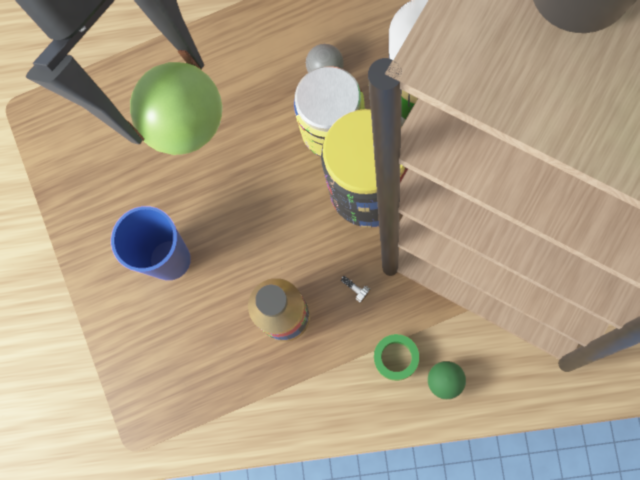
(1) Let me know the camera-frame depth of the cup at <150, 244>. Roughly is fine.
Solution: 39 inches.
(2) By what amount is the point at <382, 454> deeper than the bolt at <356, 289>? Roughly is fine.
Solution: 33 inches.
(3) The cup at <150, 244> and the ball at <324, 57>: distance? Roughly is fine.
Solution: 11 inches.
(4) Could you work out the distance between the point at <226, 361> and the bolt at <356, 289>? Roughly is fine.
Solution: 6 inches.
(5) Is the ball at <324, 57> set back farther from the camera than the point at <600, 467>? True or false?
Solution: False.
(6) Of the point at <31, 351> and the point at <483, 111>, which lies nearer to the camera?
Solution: The point at <483, 111>.
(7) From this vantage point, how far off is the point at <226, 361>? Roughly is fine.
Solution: 39 inches.
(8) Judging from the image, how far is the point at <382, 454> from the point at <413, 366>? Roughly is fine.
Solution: 36 inches.
